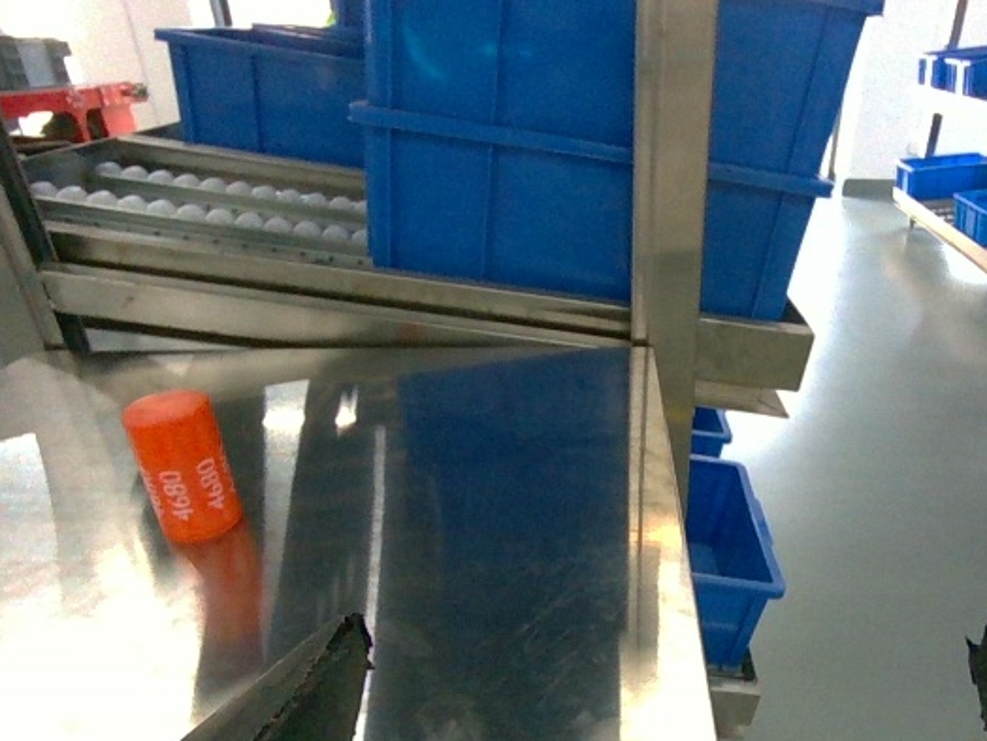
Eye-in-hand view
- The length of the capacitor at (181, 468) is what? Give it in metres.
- 0.096 m
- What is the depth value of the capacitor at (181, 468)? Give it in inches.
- 17.2 in
